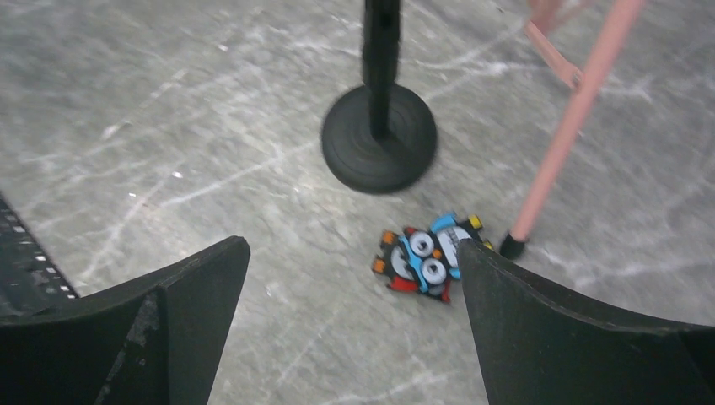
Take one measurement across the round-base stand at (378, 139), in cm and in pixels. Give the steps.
Real span ≈ 10.7 cm
Edges: (321, 142), (436, 136)
Span in the image = √((436 - 321)² + (142 - 136)²) = 115 px
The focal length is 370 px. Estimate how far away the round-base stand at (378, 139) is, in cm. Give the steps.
Distance = focal length · real span / span in the image = 370 · 10.7 / 115 = 34.4 cm
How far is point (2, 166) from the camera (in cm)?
35.8
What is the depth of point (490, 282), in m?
0.111
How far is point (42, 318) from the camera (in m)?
0.068
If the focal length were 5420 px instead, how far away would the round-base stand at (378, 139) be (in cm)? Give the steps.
Distance = focal length · real span / span in the image = 5420 · 10.7 / 115 = 504.3 cm
